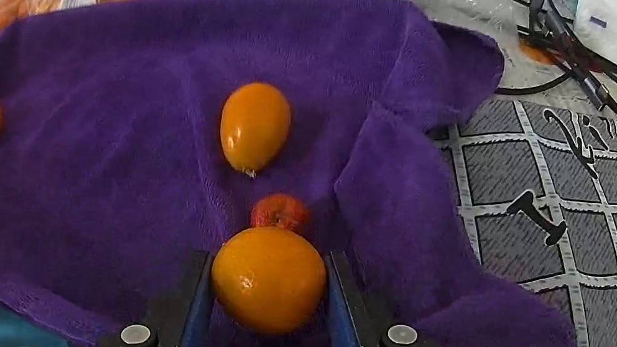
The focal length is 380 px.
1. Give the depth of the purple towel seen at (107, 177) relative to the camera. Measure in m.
0.184 metres
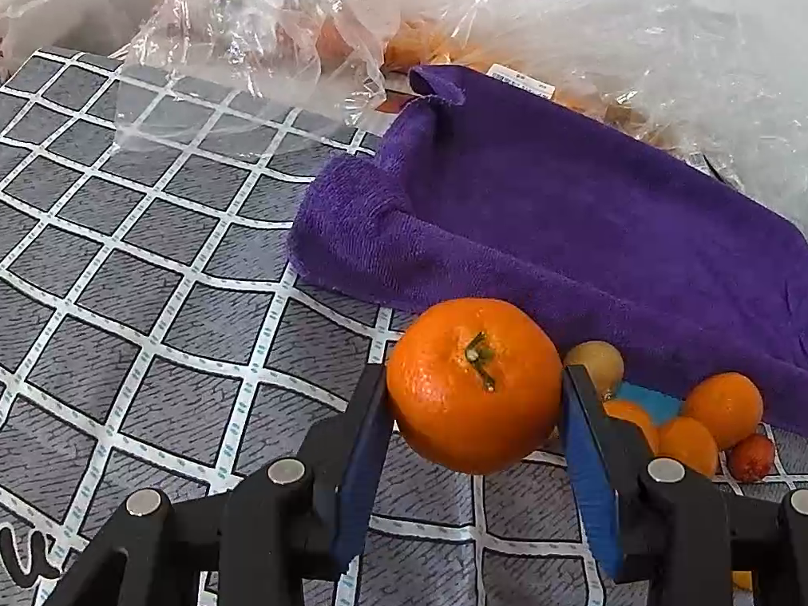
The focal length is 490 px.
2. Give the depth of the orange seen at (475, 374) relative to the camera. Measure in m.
0.099 metres
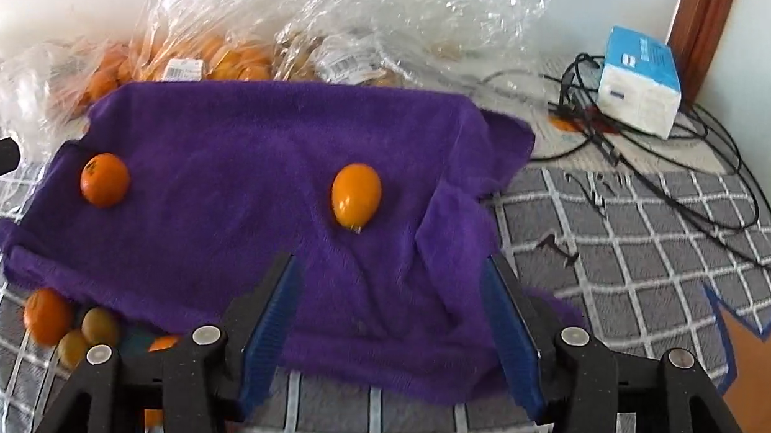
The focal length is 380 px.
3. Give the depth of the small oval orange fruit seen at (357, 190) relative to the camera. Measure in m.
0.232 metres
